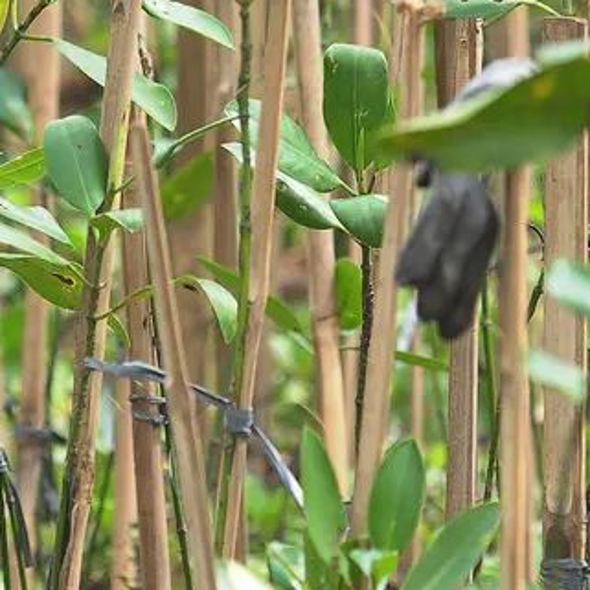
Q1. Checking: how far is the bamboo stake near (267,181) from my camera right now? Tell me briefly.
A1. Approximately 1.81 m.

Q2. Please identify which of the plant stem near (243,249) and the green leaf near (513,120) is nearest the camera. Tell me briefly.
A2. Should be the green leaf.

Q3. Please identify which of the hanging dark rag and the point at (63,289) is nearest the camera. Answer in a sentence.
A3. It looks like the hanging dark rag is nearer.

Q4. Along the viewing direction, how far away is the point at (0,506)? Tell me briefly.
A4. About 2.02 m from the camera.

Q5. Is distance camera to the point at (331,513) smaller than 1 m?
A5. Nope.

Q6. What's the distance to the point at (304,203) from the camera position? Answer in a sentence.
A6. That's 1.92 m.

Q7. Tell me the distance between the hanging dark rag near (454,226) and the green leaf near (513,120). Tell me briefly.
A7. roughly 0.11 m

